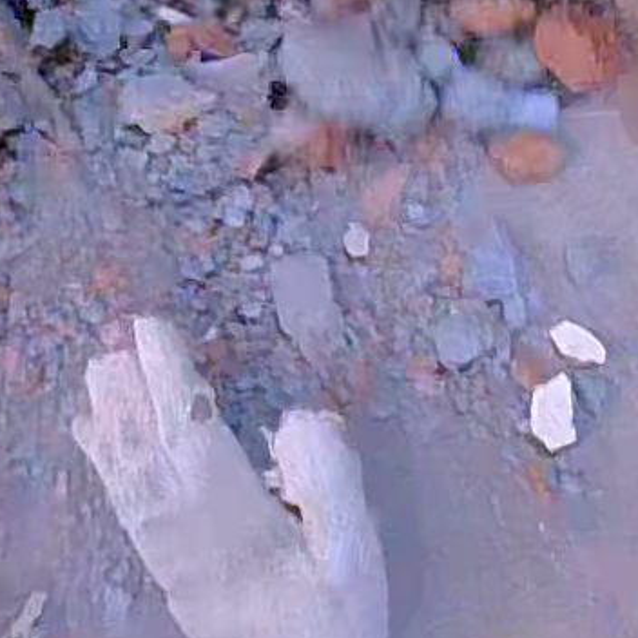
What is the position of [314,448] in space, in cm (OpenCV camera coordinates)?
(-0.1, 5.2, 45.1)

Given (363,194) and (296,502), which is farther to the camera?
(363,194)

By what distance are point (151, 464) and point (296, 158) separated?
0.153m

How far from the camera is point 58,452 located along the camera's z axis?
523 mm

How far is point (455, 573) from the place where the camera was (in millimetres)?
510

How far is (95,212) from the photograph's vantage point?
1.652 ft

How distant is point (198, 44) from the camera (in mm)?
502

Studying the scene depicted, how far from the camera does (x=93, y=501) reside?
1.713 ft

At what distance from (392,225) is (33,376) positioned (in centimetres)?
18.1

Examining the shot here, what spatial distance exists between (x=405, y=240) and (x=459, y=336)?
2.12 inches

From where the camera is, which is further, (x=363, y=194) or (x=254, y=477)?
(x=363, y=194)

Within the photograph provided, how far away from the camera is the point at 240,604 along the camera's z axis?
45.9cm

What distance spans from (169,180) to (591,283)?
20.7 cm

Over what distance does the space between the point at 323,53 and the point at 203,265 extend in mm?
116

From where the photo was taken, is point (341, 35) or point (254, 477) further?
point (341, 35)

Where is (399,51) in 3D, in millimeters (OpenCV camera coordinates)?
(38, -127, 500)

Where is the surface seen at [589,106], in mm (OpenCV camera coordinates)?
(132, -104, 509)

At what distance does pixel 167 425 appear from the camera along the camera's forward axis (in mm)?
460

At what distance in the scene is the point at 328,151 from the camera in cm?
50.7

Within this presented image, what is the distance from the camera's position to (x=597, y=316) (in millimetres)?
510

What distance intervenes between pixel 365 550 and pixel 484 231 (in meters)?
0.161
